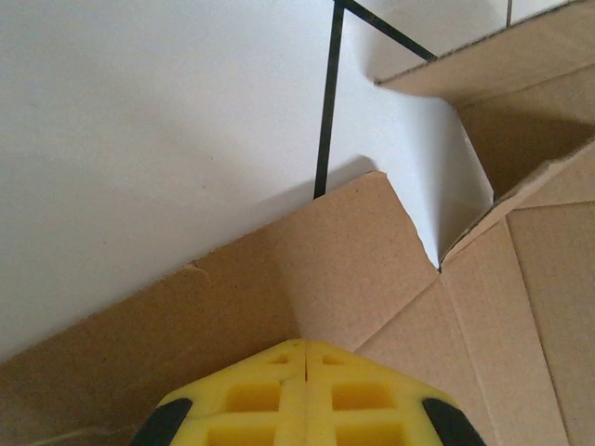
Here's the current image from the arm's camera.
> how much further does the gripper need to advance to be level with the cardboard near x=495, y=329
4.3 cm
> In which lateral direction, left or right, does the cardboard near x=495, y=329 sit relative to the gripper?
Right
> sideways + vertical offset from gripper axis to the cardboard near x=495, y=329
Right: 7.8 cm / down: 3.0 cm
